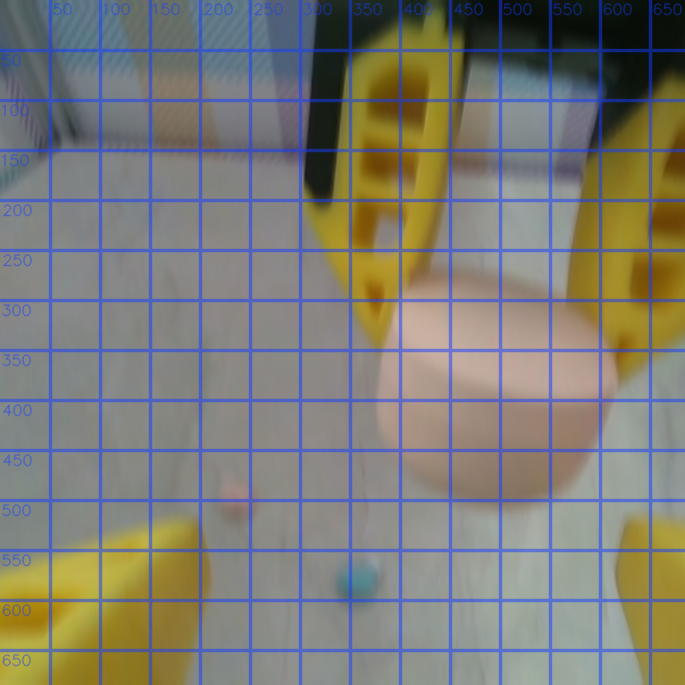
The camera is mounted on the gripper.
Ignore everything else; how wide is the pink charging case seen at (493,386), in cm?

Around 3.6 centimeters

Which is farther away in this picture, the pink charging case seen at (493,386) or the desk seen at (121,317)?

The desk

